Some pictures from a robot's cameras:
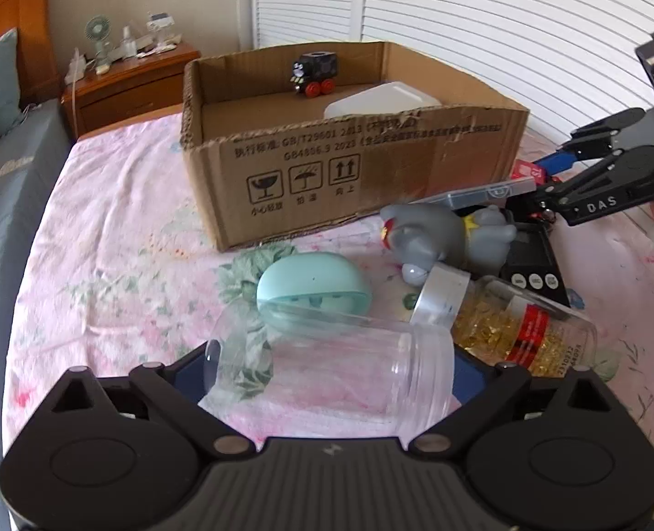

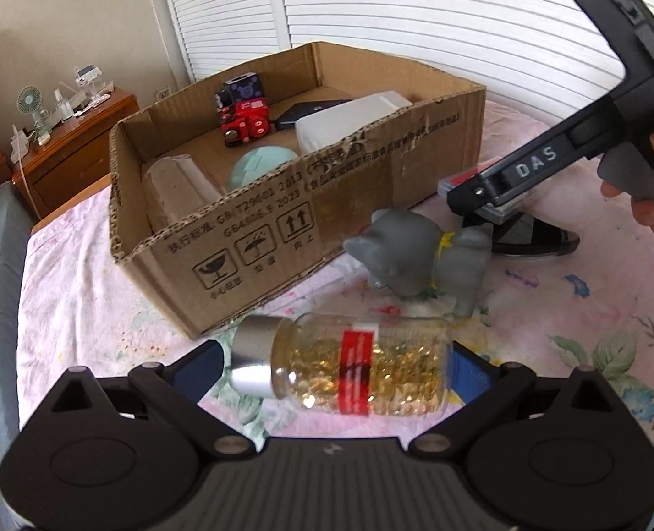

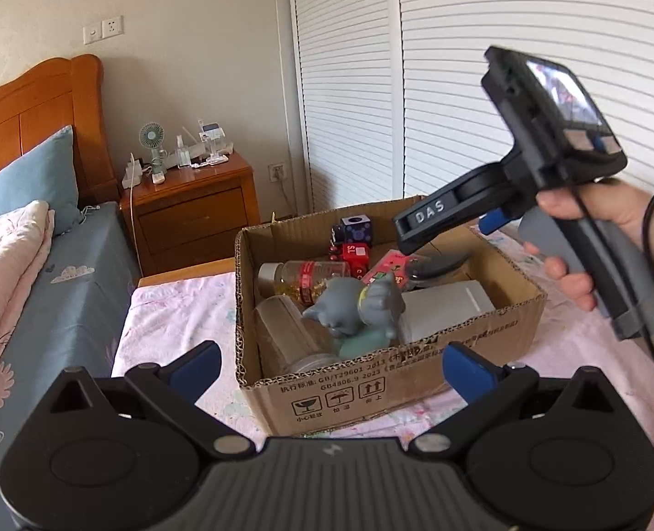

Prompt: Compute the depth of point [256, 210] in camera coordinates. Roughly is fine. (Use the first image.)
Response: 195 mm

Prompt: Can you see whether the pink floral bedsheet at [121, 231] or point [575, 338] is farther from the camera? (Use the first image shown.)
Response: the pink floral bedsheet at [121, 231]

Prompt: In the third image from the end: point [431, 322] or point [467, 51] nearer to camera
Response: point [431, 322]

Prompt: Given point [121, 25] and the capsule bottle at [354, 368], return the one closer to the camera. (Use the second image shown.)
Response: the capsule bottle at [354, 368]

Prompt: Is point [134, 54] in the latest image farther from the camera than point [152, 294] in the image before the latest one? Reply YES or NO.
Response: YES

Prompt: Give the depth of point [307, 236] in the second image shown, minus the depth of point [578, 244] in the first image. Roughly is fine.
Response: -37 mm

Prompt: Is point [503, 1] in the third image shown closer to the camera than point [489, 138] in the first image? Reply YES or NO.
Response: NO

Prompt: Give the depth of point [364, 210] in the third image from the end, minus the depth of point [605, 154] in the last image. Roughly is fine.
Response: 103 mm

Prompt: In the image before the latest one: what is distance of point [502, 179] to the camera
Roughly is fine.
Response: 137 mm

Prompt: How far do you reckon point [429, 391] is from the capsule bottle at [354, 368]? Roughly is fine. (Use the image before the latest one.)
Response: 29 mm

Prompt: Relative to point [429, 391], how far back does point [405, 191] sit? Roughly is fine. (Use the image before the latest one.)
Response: 99 mm

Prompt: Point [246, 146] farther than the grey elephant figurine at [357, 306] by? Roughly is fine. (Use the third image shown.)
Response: 1184 mm

